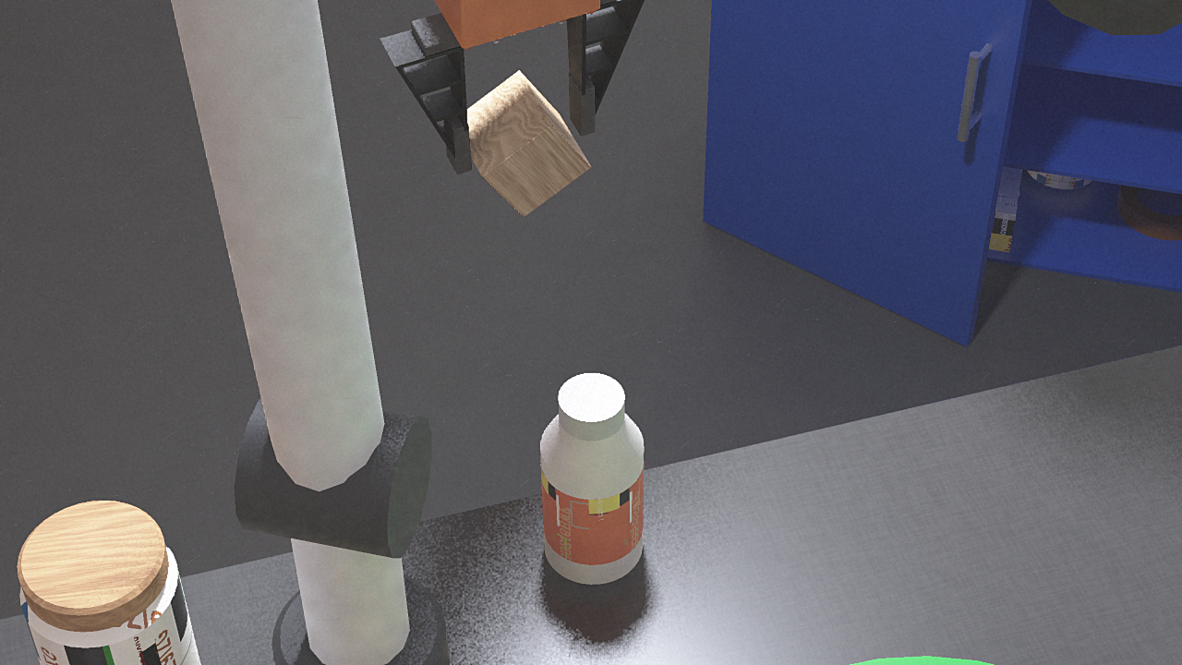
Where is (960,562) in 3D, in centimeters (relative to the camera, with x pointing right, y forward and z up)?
(17.9, 100.5, -11.1)

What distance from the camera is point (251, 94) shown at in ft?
2.20

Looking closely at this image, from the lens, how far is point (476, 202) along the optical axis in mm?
2443

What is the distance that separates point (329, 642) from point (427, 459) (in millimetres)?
100

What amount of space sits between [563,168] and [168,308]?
1323mm

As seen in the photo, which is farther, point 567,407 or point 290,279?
point 567,407

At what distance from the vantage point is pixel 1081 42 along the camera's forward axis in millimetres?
2180

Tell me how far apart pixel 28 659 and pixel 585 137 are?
1623 millimetres

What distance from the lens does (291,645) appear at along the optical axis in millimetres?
931

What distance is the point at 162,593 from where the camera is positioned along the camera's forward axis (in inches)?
33.31

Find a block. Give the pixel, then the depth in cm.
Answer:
[523, 145], 105.9 cm

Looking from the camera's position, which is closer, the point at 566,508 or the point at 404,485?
the point at 404,485

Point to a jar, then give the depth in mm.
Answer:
(103, 589), 827 mm

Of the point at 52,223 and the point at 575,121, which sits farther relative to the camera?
the point at 52,223

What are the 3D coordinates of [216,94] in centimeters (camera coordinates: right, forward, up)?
(-12.1, 67.4, 7.7)

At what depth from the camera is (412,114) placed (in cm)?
255.8

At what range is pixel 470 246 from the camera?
239.0 centimetres

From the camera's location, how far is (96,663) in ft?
2.75

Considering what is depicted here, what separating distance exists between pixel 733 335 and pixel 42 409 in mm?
749
